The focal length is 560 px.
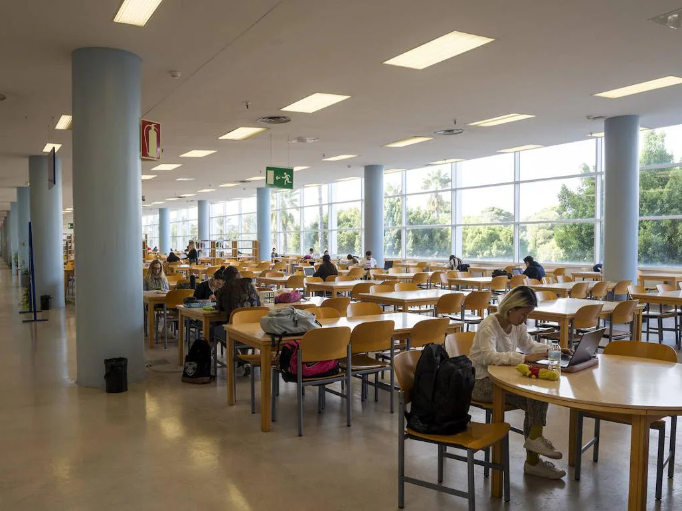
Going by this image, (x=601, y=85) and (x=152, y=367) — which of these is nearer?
(x=152, y=367)

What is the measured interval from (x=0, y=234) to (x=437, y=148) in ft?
123

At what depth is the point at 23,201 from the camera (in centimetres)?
1901

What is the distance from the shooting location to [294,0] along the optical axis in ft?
15.2

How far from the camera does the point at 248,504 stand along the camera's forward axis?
10.3ft

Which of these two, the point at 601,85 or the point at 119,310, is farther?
the point at 601,85

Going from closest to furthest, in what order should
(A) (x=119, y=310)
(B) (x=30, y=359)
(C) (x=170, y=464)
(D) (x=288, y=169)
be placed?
(C) (x=170, y=464), (A) (x=119, y=310), (B) (x=30, y=359), (D) (x=288, y=169)

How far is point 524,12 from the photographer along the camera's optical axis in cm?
506

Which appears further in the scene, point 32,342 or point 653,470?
point 32,342

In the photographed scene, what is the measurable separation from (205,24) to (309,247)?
58.7ft

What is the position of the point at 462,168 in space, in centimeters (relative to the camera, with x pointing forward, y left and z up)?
(1637, -352, 254)

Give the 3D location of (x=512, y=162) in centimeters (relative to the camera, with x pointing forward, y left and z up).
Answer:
(1495, -452, 245)

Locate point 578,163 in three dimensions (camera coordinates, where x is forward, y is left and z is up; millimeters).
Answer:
(13501, -5618, 2184)

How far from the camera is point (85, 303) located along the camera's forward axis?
5627 millimetres

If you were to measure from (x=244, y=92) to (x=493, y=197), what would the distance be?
9.77 meters

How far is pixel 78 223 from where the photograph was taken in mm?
5566

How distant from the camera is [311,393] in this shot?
5.45m

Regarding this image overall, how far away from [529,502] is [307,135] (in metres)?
8.68

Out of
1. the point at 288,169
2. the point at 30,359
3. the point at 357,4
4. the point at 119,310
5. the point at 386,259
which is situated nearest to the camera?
the point at 357,4

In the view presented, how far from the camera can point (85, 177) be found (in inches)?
217

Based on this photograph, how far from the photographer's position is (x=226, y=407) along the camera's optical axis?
490 centimetres

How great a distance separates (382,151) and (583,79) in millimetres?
6080

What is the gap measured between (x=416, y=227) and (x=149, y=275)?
432 inches
